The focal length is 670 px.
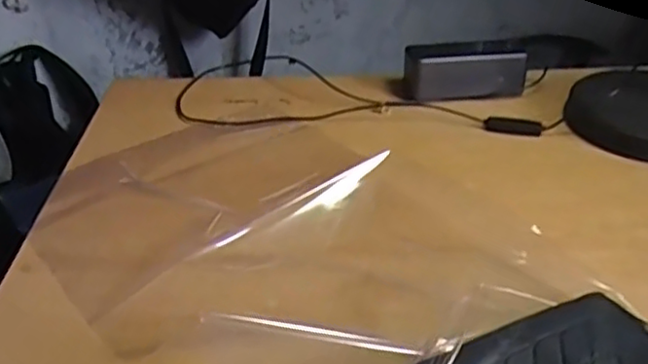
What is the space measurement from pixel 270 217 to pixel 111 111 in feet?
0.973

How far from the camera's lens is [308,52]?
132.1 cm

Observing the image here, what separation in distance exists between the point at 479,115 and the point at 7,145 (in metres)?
0.941

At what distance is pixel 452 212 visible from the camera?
0.558 m

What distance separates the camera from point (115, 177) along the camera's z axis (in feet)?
2.032

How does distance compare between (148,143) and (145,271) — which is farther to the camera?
(148,143)

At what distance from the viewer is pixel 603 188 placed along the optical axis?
601mm

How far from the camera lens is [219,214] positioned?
57.2 cm

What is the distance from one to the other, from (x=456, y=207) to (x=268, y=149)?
199 mm

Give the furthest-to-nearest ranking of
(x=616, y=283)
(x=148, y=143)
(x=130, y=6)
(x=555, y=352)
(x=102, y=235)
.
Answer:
1. (x=130, y=6)
2. (x=148, y=143)
3. (x=102, y=235)
4. (x=616, y=283)
5. (x=555, y=352)

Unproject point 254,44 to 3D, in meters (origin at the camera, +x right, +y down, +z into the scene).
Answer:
(-0.132, -0.262, 1.272)

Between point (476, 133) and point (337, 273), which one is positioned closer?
point (337, 273)

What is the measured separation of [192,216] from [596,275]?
1.070ft

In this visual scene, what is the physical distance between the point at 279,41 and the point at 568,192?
81.3 cm

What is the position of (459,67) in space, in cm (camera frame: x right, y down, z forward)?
(14.8, -12.5, 72.9)

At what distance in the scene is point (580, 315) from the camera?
43.0 centimetres

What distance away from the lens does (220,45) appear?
1290 mm

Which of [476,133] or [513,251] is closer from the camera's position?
[513,251]

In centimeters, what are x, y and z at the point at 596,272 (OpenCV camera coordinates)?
(20.5, 6.8, 50.2)

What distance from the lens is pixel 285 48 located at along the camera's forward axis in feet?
4.275

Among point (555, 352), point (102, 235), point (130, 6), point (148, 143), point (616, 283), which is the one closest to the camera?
point (555, 352)

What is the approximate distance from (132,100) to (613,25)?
98.7 centimetres

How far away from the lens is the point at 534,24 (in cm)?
132.8
